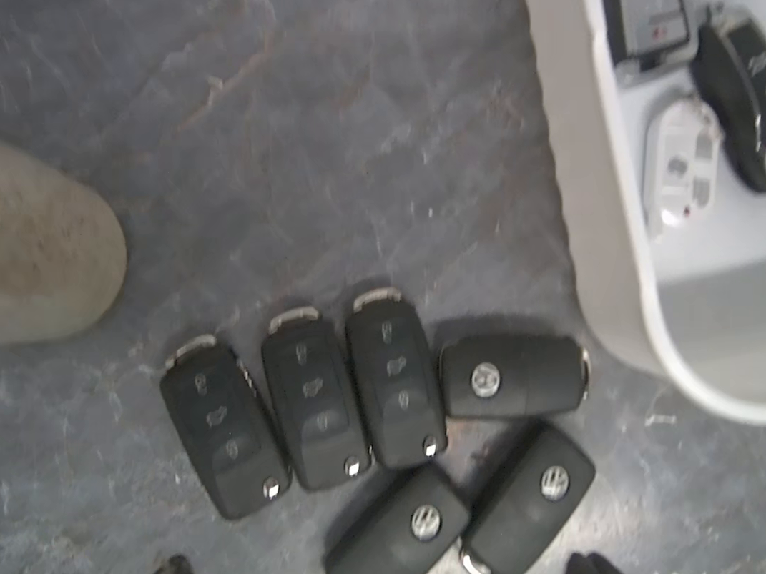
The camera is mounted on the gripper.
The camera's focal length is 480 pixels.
**If the goal is to get the black car key at pixel (227,435) farther from the photo's vertical midline, should I tap its right or left side?
a. right
b. left**
a

**Would the black car key at pixel (227,435) have to move leftward in the image to sit directly above or below the black flip key at pixel (508,373)?
a. yes
b. no**
b

